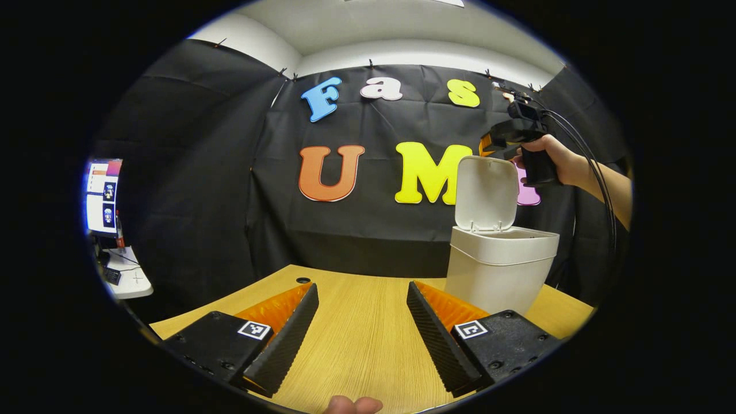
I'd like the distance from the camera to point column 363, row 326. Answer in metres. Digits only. 0.335
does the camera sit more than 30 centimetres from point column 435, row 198 yes
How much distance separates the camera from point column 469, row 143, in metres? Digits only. 0.664
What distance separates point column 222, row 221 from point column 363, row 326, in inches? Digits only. 25.6
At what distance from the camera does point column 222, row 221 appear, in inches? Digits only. 22.1
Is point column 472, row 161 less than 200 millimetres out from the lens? no
